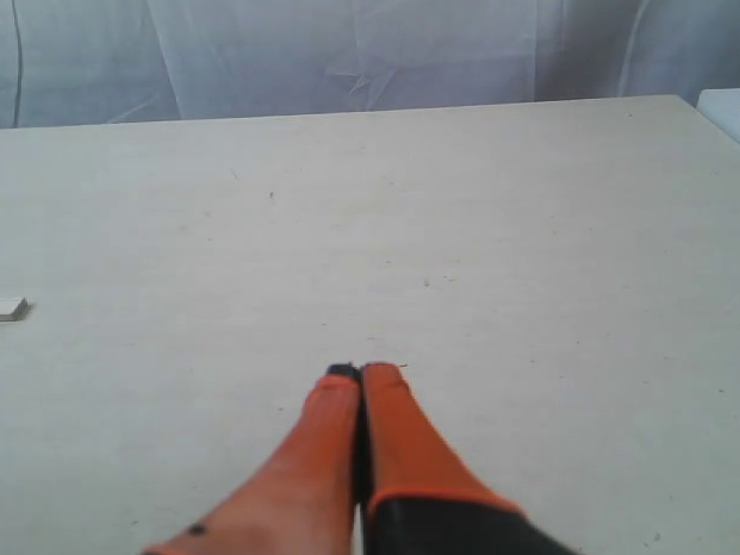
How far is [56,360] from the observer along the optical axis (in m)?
0.375

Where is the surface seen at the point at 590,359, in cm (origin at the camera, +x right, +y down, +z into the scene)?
(13.2, 4.9, 35.8)

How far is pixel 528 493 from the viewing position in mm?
295

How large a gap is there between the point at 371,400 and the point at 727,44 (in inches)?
31.93

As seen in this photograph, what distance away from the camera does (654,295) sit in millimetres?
399

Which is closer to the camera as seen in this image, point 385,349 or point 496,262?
point 385,349

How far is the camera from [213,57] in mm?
735

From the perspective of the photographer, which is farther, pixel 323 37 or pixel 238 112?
pixel 238 112

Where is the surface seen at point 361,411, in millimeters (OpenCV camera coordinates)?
(-1, 22, 98)

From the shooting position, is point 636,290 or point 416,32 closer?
point 636,290

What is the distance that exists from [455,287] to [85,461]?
0.249 m

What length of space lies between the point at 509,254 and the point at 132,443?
0.281m

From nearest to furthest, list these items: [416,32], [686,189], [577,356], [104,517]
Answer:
[104,517]
[577,356]
[686,189]
[416,32]

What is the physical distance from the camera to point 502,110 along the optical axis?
0.643 m

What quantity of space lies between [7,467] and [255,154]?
14.02 inches

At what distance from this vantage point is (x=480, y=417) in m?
0.329

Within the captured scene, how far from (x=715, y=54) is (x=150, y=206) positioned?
2.246 ft

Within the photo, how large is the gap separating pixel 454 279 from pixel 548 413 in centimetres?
12.3

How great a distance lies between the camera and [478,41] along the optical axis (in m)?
0.714

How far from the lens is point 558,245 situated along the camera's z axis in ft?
1.462

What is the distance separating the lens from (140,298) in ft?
1.372

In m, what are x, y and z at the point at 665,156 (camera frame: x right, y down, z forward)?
(0.273, -0.112, 0.545)

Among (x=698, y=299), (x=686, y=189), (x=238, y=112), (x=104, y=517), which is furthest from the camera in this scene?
(x=238, y=112)
